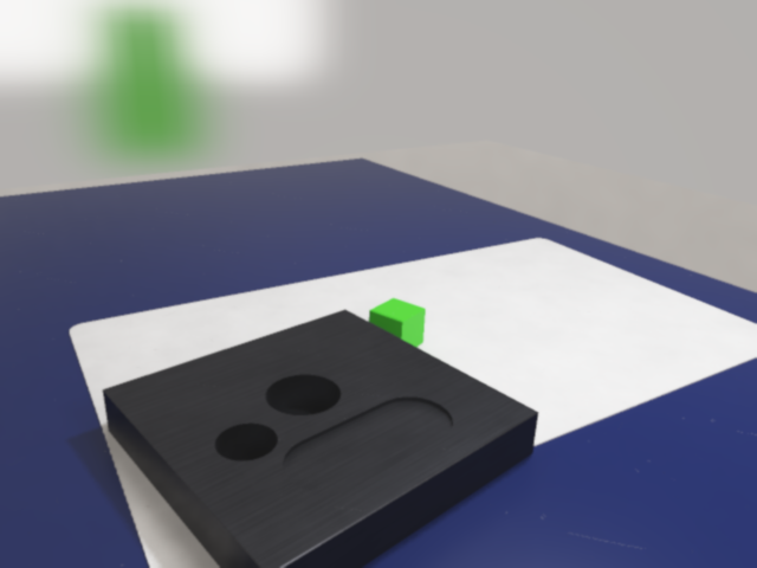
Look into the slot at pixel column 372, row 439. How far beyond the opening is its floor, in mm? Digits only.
3

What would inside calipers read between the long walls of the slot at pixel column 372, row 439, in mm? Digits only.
51

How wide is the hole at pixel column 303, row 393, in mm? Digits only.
50

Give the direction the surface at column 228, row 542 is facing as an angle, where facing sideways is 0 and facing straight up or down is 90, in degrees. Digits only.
1

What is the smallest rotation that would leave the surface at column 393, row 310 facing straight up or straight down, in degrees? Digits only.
1

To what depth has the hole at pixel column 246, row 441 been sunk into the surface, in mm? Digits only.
23

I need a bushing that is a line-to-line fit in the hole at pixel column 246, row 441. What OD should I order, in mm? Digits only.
36

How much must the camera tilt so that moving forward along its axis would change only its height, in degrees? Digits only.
67

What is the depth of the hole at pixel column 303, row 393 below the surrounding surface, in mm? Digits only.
25

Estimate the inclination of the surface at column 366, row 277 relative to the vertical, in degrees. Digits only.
89

